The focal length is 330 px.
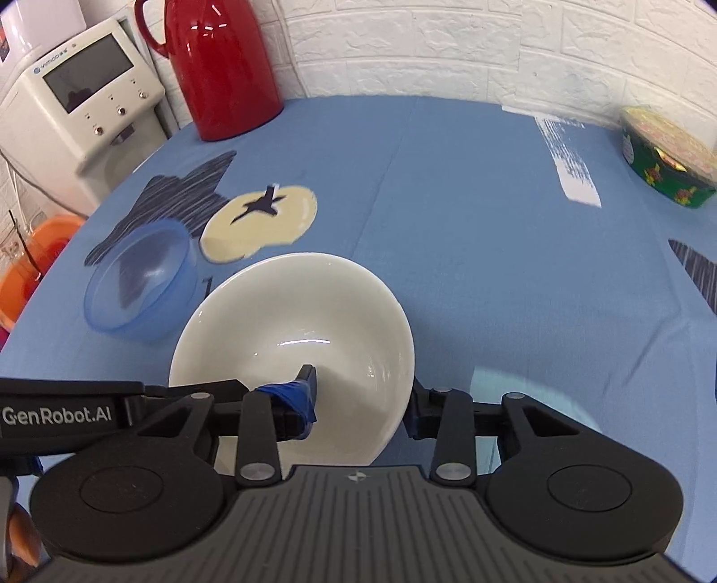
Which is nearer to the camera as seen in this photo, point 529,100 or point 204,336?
point 204,336

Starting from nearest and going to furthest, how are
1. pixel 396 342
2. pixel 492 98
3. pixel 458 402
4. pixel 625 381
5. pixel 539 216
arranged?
1. pixel 458 402
2. pixel 396 342
3. pixel 625 381
4. pixel 539 216
5. pixel 492 98

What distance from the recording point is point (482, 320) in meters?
0.191

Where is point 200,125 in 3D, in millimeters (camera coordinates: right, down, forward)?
(-231, -245, 405)

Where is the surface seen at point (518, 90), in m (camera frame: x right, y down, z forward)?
(0.214, -0.271, 0.351)

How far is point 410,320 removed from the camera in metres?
0.199

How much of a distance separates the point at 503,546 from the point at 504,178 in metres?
0.296

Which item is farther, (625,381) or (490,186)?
(490,186)

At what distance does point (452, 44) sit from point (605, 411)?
432mm

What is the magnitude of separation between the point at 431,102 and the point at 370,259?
294 mm

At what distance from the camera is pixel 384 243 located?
0.239m

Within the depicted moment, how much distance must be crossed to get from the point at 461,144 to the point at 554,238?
152 millimetres

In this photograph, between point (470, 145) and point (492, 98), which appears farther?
point (492, 98)

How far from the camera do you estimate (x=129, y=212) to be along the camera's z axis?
0.337 meters

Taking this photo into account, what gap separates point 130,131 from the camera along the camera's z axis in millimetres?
450

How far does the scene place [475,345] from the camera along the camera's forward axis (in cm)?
18.2

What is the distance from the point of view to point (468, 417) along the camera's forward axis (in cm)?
7.8

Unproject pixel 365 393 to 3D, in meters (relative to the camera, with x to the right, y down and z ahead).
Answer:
(0.003, 0.045, 0.144)

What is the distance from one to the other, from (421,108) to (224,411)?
16.29 inches

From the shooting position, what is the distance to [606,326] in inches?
6.82

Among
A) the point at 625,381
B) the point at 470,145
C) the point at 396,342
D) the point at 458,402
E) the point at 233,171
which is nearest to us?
the point at 458,402

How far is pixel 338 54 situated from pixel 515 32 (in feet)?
0.807

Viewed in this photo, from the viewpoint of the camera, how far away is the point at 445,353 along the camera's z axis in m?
0.183
